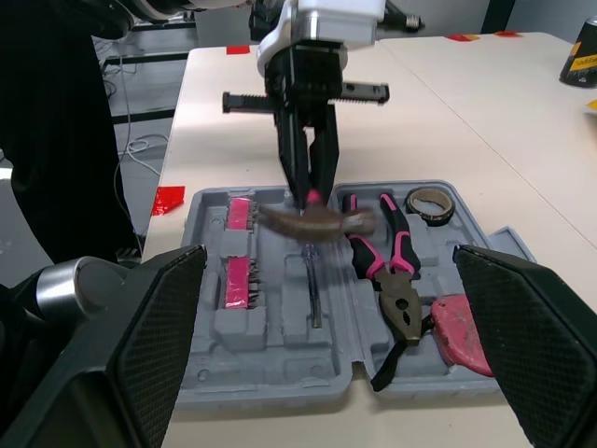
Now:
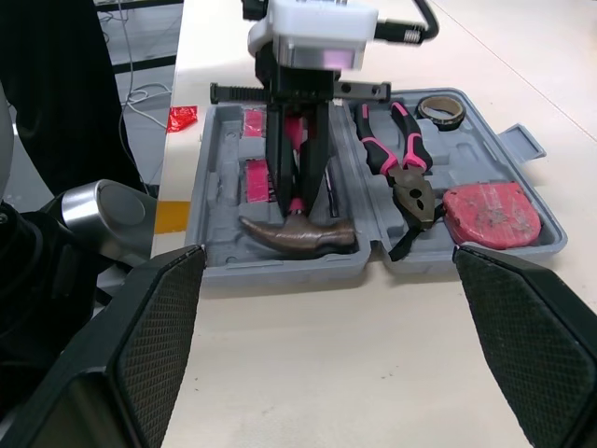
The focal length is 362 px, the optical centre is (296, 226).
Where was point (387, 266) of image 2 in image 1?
[370, 389]
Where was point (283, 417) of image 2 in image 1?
out of view
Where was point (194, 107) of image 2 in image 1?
[182, 188]
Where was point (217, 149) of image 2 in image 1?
[201, 239]
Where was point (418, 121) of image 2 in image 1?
[407, 216]
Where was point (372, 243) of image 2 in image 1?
[354, 364]
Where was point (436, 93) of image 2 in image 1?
[425, 185]
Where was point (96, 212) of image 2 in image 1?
[73, 293]
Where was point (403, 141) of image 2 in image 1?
[391, 238]
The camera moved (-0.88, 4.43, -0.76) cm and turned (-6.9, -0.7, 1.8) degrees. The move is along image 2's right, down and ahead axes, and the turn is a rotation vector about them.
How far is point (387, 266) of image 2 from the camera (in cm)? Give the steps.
Match in image 1: (370, 389)
Lens distortion: small
With the camera's turn undone = (370, 389) rotated by (6.9, 0.7, -1.8) degrees = (375, 337)
Disparity in y = 337 - 266 = 71 px
Pixels from centre = 337 - 226 = 111 px
Depth = (focal length · move down - pixels from centre · move ahead) / disparity = (362 · 4.43 - 111 · (-0.76)) / 71 = (1603.66 - (-84.36)) / 71 = 1688.02 / 71 = 23.8 cm
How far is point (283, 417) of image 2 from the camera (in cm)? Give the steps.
Match in image 1: out of view, so can't triangulate
Estimated depth ≈ 18.0 cm
